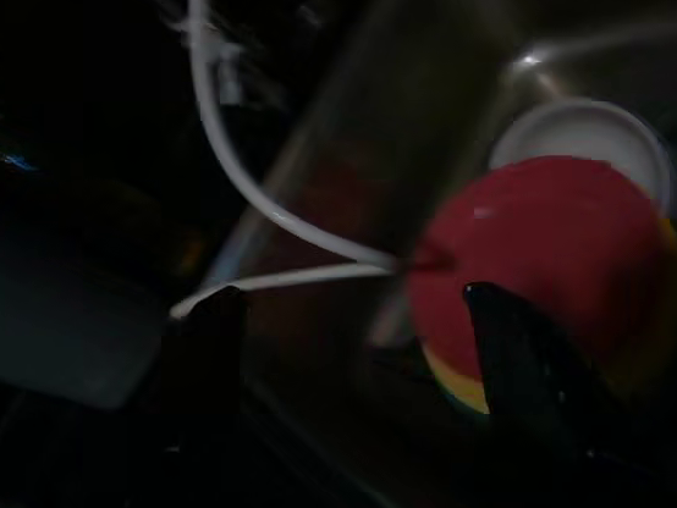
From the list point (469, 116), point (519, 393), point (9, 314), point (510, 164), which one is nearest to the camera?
point (519, 393)

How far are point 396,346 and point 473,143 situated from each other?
0.26 meters

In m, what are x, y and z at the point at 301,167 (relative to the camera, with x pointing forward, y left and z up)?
(0.495, 0.037, 0.086)

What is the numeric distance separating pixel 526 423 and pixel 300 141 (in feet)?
1.43

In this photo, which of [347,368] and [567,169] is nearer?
[567,169]

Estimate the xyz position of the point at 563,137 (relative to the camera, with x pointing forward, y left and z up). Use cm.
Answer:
(45.1, -20.2, 10.5)

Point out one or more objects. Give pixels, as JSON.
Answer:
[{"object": "red bowl", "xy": [545, 258]}]

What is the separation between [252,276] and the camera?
47.1 cm

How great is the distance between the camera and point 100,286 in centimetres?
42.1

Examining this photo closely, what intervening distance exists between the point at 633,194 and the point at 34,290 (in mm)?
449

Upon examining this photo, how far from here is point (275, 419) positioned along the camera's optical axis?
338mm

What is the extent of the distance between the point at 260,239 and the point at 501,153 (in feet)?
0.80

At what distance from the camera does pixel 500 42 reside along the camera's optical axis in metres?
0.59

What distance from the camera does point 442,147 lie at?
0.59 metres

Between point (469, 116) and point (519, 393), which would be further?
point (469, 116)

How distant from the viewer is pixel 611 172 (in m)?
0.39

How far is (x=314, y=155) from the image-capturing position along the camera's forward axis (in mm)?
501

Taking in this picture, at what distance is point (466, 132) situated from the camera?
60.2cm
